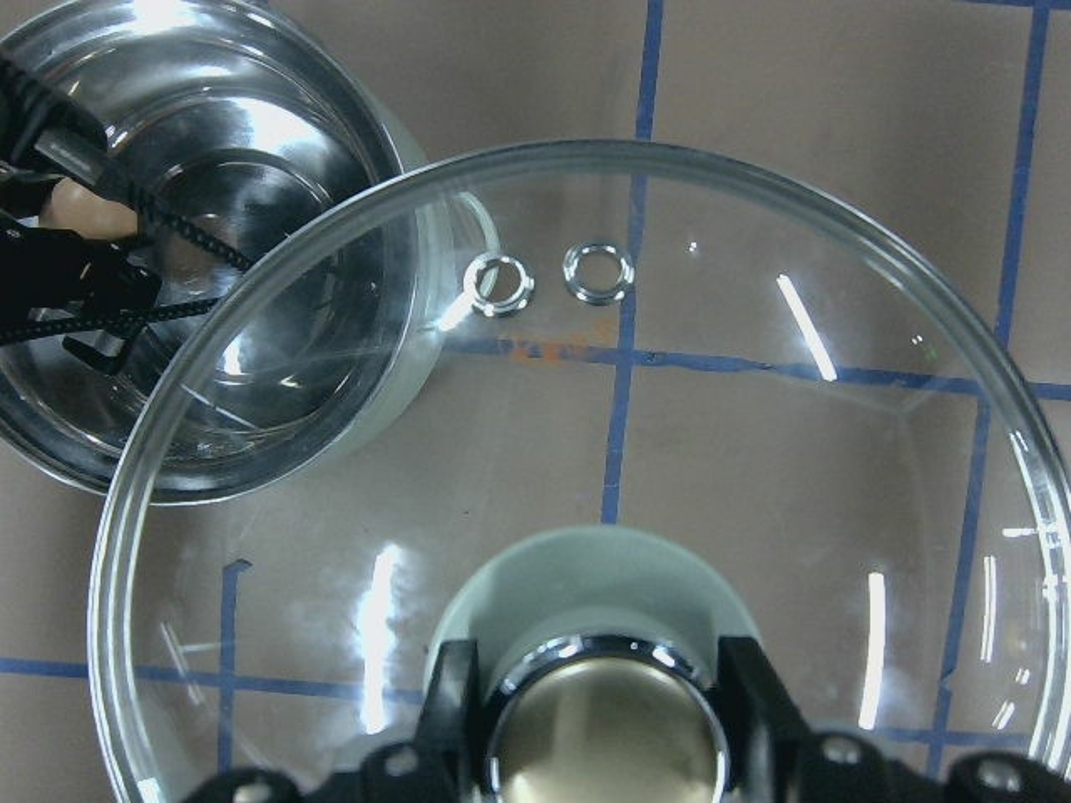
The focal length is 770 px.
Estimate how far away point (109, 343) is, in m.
0.373
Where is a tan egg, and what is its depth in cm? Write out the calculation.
Pixel: (76, 209)
Opposite edges: (49, 199), (124, 237)
Apparent size = √((124 − 49)² + (237 − 199)²) = 84 px
True size ≈ 4.0 cm
Depth = focal length × true size ÷ apparent size = 770 × 4.0 ÷ 84 = 36.7 cm
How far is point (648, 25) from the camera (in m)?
0.468
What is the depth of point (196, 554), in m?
0.496
